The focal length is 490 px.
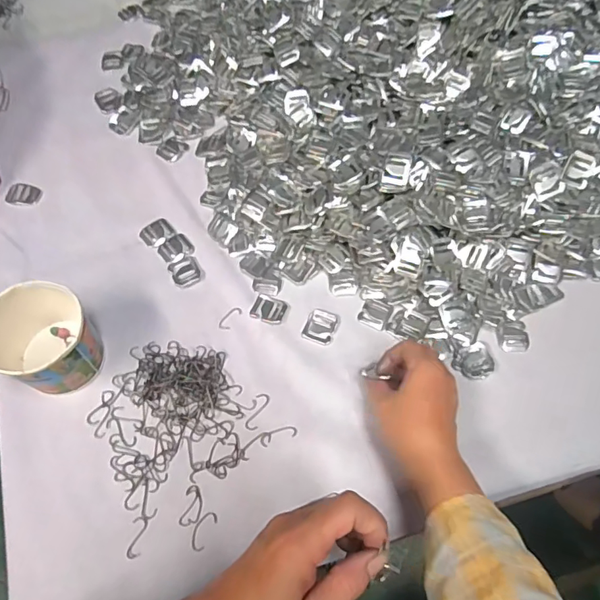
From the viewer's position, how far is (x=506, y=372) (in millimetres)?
484

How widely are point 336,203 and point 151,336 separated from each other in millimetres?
243

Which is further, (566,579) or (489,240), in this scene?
(566,579)

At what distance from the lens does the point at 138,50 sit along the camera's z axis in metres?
0.72

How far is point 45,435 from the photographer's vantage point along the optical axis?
46.2 centimetres

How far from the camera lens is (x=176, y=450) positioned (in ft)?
1.48

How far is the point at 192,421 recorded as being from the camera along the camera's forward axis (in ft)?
1.53

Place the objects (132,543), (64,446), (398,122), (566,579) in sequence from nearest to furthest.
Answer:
(132,543), (64,446), (398,122), (566,579)

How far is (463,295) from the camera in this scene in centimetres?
51.8

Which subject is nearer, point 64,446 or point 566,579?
point 64,446

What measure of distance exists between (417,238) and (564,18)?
36.9cm

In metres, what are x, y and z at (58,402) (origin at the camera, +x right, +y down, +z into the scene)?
(-0.235, 0.103, 0.472)

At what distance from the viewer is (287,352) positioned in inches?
19.65

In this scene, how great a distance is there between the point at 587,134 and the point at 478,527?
19.06 inches

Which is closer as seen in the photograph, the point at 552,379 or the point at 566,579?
the point at 552,379

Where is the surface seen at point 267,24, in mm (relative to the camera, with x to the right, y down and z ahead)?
(-41, -341, 675)

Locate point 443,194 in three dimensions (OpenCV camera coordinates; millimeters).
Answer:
(147, -103, 518)

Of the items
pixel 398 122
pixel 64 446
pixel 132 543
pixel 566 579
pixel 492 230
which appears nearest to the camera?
pixel 132 543

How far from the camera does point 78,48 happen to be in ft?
2.38

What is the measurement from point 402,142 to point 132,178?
0.32 meters

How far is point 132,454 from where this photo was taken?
452 millimetres

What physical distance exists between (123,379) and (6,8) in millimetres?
624

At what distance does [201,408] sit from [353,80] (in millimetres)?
437
